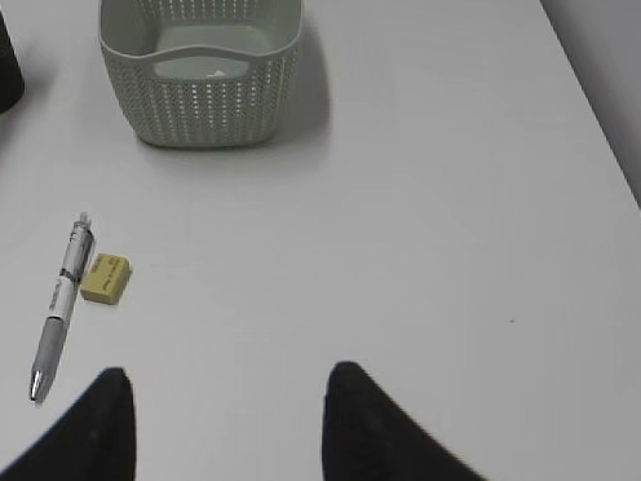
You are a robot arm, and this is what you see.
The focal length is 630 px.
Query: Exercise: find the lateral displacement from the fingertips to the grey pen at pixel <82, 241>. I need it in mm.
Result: Should be 96 millimeters left.
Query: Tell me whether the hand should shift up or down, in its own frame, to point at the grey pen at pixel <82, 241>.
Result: You'd move down.
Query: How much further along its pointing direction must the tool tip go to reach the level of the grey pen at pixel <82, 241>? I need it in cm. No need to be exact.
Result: It's 31 centimeters.
